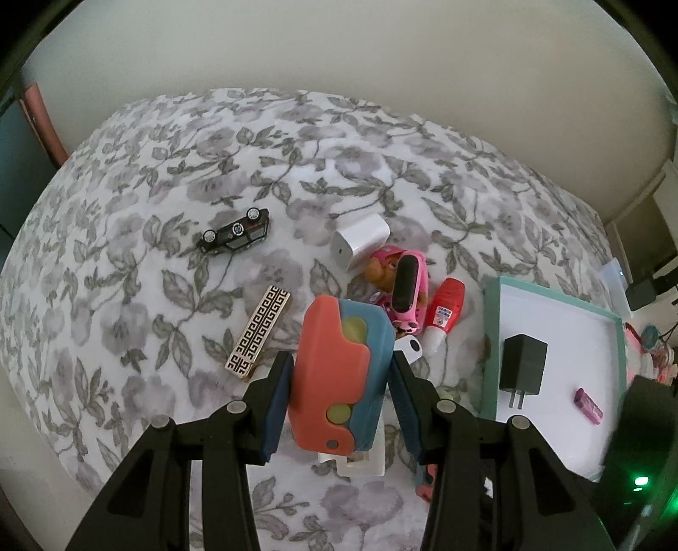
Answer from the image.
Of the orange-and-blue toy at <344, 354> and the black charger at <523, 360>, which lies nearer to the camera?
The nearer one is the orange-and-blue toy.
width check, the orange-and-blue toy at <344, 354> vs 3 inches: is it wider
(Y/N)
N.
